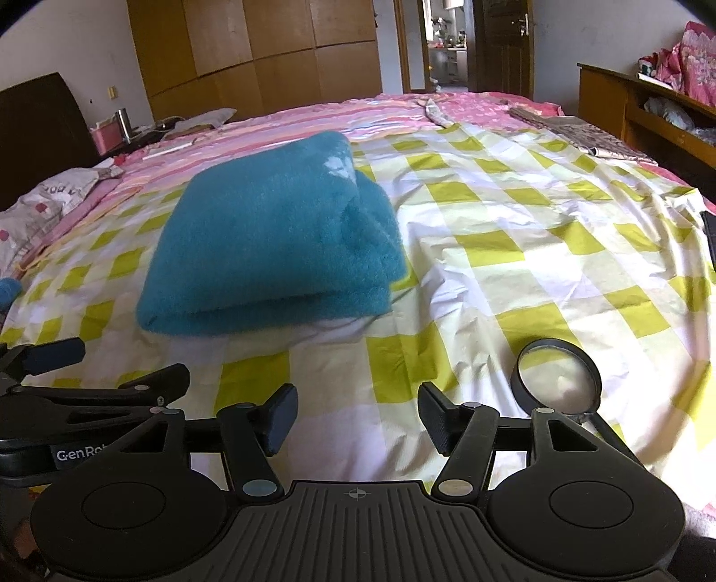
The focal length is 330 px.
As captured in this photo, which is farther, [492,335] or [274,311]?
[274,311]

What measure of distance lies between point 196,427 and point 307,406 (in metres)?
0.127

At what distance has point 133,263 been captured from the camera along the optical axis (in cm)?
36.9

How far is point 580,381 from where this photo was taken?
0.178 m

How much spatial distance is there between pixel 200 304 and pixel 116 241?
360 mm

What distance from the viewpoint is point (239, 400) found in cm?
21.2

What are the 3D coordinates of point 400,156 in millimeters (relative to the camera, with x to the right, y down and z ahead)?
(66, -240, 484)

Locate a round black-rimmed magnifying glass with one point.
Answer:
(556, 381)

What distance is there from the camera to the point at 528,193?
38.2 centimetres

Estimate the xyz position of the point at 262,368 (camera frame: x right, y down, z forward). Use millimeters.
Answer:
(-69, 42, 229)

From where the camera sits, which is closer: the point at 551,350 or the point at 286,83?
the point at 551,350

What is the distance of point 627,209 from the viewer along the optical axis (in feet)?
1.116

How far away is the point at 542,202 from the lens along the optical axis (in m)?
0.363

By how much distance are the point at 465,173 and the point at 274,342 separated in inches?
13.82

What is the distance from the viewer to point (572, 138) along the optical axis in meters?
0.584

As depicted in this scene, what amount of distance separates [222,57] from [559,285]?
2.410 meters

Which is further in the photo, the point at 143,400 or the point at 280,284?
the point at 280,284

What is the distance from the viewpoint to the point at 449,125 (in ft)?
2.090
